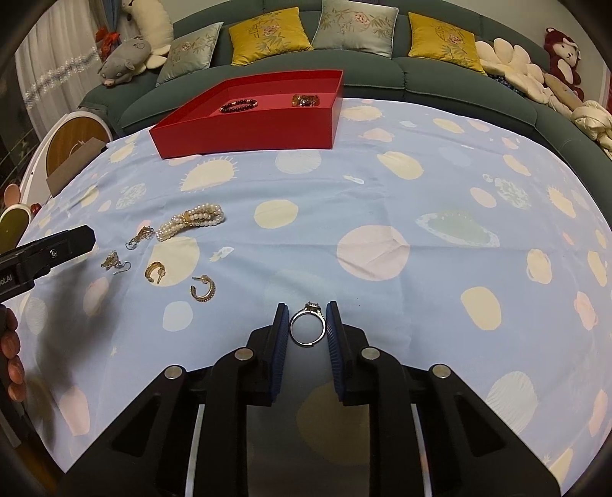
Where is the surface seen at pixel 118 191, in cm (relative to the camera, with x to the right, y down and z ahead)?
(-26.3, -7.9, 24.6)

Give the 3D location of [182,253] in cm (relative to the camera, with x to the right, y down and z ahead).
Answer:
(-9.6, 0.4, 16.5)

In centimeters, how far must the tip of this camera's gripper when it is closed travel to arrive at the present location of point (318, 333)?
1.3

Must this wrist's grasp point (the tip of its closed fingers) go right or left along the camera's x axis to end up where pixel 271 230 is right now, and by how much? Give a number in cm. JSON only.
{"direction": "left", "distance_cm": 2.6}

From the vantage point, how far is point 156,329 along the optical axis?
0.417 ft

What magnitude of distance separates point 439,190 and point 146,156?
15.52 inches

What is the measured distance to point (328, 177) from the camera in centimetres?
20.2

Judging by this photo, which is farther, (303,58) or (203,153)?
(303,58)

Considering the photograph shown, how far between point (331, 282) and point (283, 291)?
0.03 meters

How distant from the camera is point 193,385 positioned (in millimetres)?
62

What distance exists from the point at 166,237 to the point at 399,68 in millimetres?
968

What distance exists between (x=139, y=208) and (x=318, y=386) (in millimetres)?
245

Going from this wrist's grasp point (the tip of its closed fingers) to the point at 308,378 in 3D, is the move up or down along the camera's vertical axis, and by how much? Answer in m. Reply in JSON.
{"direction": "down", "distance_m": 0.030}

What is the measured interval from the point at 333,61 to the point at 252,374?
101.6cm

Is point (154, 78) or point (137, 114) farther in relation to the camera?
point (154, 78)

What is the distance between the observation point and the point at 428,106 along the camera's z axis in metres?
0.69

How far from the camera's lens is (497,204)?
0.17 metres

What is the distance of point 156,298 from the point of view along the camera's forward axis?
0.466ft

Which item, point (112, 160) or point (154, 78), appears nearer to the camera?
point (112, 160)

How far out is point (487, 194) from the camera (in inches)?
7.00

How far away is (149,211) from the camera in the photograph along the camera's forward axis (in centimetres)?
20.3

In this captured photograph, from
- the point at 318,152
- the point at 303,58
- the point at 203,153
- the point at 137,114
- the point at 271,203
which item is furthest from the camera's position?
the point at 137,114

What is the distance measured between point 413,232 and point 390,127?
0.18 m

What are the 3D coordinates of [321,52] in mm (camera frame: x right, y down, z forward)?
(70, -887, 793)

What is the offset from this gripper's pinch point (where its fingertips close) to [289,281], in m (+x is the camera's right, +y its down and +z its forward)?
(-0.011, -0.016, 0.014)

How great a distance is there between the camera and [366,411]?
0.09 m

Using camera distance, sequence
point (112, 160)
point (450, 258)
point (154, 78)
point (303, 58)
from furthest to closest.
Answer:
point (154, 78), point (303, 58), point (112, 160), point (450, 258)
